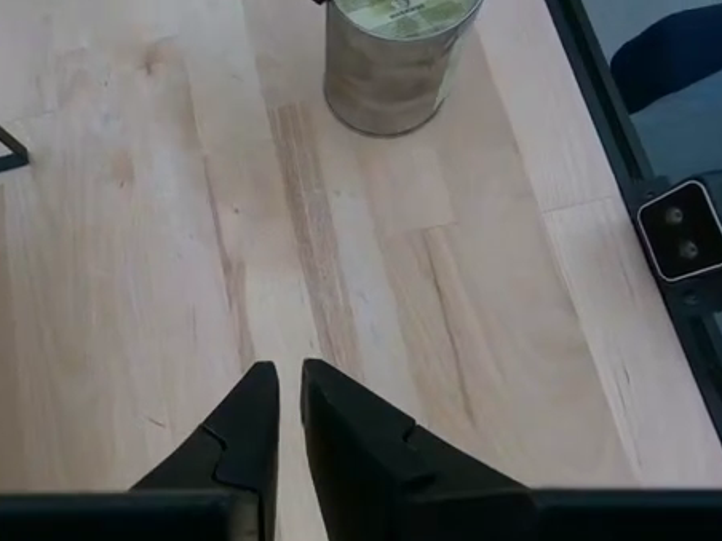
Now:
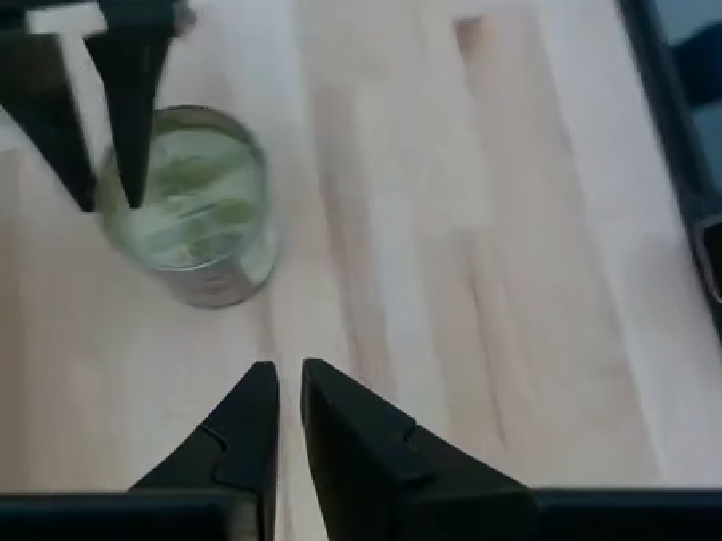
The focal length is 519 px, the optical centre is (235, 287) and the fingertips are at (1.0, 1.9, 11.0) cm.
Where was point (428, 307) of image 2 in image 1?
[394, 302]
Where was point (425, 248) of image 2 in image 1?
[388, 246]
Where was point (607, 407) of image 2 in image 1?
[569, 385]
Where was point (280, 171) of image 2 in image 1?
[246, 180]
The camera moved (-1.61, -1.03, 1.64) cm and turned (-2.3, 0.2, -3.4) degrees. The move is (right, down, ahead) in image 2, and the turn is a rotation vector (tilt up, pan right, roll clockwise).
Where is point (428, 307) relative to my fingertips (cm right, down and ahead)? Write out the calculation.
Match in image 1: (394, 302)
Lens distortion: small
Without the rotation = (394, 302) rotated by (2.3, -0.2, 3.4) degrees = (391, 291)
Disparity in x = 391 − 428 = -37 px
Pixels from centre = 391 − 235 = 156 px
Depth = (focal length × move right − pixels from centre × move ahead) / disparity = (519 × (-1.61) − 156 × 1.64) / (-37) = (-835.59 − 255.84) / (-37) = -1091.43 / (-37) = 29.5 cm
Right of the camera = (x − centre x) × depth / focal length = (428 − 235) × 29.5 / 519 = 11.0 cm
Down from the camera = (y − centre y) × depth / focal length = (307 − 287) × 29.5 / 519 = 1.1 cm
Offset = (right, down, depth) − fingertips = (11.0, 1.1, 29.5) − (1.0, 1.9, 11.0) = (10.0, -0.8, 18.5) cm
Between the fingers? no
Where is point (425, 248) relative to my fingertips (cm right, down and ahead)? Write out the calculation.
Match in image 1: (388, 246)
Lens distortion: small
Without the rotation = (388, 246) rotated by (2.3, -0.2, 3.4) degrees = (389, 234)
Disparity in x = 389 − 425 = -36 px
Pixels from centre = 389 − 235 = 154 px
Depth = (focal length × move right − pixels from centre × move ahead) / disparity = (519 × (-1.61) − 154 × 1.64) / (-36) = (-835.59 − 252.56) / (-36) = -1088.15 / (-36) = 30.2 cm
Right of the camera = (x − centre x) × depth / focal length = (425 − 235) × 30.2 / 519 = 11.1 cm
Down from the camera = (y − centre y) × depth / focal length = (248 − 287) × 30.2 / 519 = -2.3 cm
Offset = (right, down, depth) − fingertips = (11.1, -2.3, 30.2) − (1.0, 1.9, 11.0) = (10.1, -4.2, 19.2) cm
Between the fingers? no
